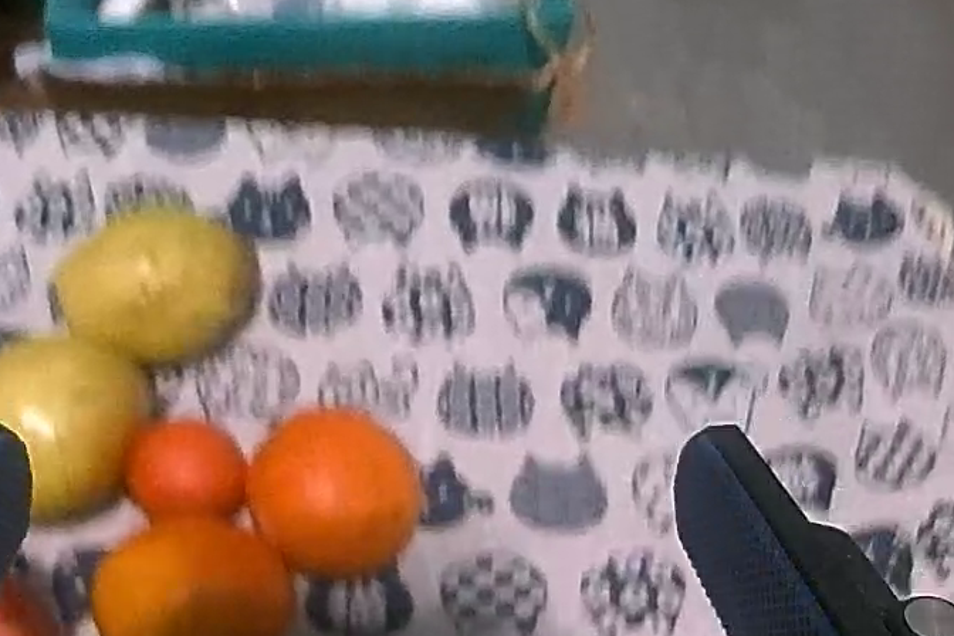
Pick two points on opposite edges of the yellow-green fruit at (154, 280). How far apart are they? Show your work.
True size ≈ 7.2 cm
Opposite edges: (77, 248), (244, 319)
Apparent size = sqrt((244 - 77)^2 + (319 - 248)^2) = 181 px
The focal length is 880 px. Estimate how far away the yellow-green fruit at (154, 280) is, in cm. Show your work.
Depth = focal length * true size / apparent size = 880 * 7.2 / 181 = 35.0 cm
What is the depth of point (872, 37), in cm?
121.7
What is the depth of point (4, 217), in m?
0.40
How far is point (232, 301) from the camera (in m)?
0.34
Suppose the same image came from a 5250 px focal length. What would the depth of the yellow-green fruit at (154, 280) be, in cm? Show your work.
Depth = focal length * true size / apparent size = 5250 * 7.2 / 181 = 208.8 cm
